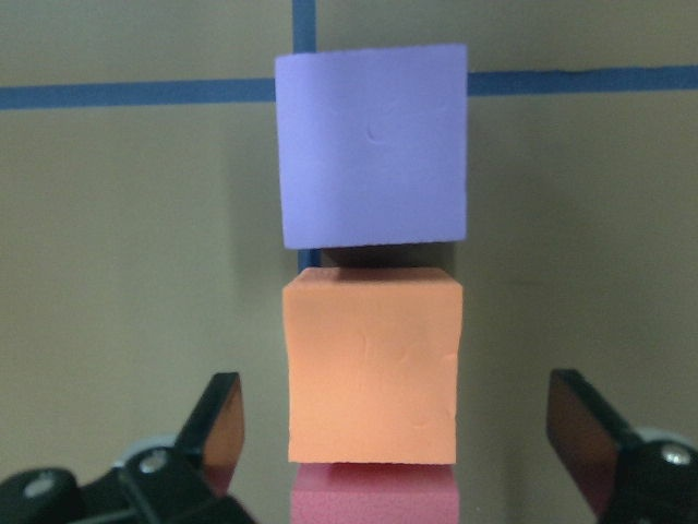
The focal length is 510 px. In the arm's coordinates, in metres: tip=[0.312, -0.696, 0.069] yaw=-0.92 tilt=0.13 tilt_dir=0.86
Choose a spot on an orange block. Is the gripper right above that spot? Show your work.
Orange block: at (374, 333)
Where the gripper would land: (393, 372)
Offset right in the image ≈ -0.006 m
Offset up in the image ≈ 0.013 m
Image right, in the arm's axes = (cos(yaw), sin(yaw)) = (cos(-0.92), sin(-0.92)) = (0.606, -0.796)
Image up, in the arm's axes = (-sin(yaw), cos(yaw)) = (0.796, 0.606)
Move = offset right * image right + offset up * image up = -0.006 * (0.606, -0.796) + 0.013 * (0.796, 0.606) = (0.007, 0.013) m
New position = tip + move = (0.312, -0.696) + (0.007, 0.013) = (0.319, -0.683) m
Distance to move = sqrt(0.007^2 + 0.013^2) = 0.015 m
Lined up (within 0.02 m)? 0.015 < 0.02, so yes
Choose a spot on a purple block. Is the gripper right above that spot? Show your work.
Purple block: at (372, 119)
Where the gripper would land: (393, 372)
Offset right in the image ≈ -0.005 m
Offset up in the image ≈ 0.082 m
Image right, in the arm's axes = (cos(yaw), sin(yaw)) = (cos(-0.92), sin(-0.92)) = (0.606, -0.796)
Image up, in the arm's axes = (-sin(yaw), cos(yaw)) = (0.796, 0.606)
Move = offset right * image right + offset up * image up = -0.005 * (0.606, -0.796) + 0.082 * (0.796, 0.606) = (0.062, 0.054) m
New position = tip + move = (0.312, -0.696) + (0.062, 0.054) = (0.374, -0.642) m
Distance to move = sqrt(0.062^2 + 0.054^2) = 0.082 m
Lined up (within 0.02 m)? 0.082 >= 0.02, so no
